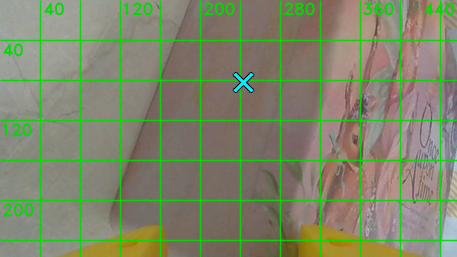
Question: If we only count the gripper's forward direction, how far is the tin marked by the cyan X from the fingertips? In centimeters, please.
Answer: 4.6 centimeters

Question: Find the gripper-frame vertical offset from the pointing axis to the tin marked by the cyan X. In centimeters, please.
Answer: up 3.1 centimeters

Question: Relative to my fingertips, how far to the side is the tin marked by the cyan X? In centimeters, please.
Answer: right 0.5 centimeters

